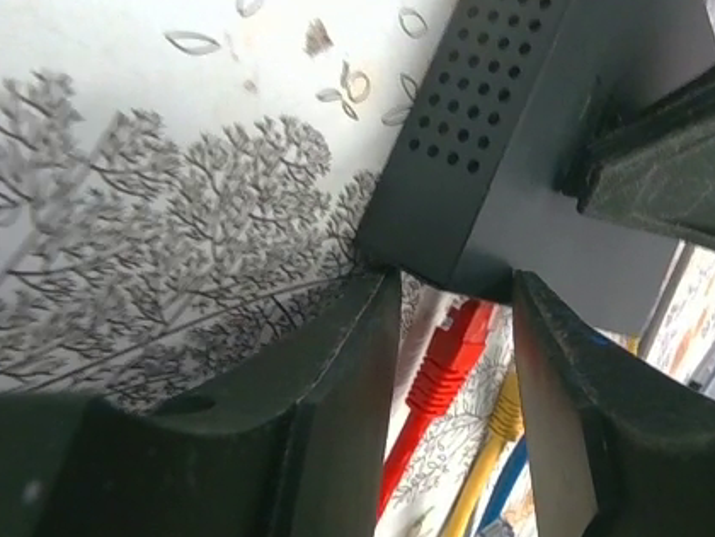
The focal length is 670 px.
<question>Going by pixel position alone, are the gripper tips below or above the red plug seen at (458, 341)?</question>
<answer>above</answer>
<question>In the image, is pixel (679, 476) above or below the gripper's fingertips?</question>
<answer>below</answer>
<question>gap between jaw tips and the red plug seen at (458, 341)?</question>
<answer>20 millimetres</answer>
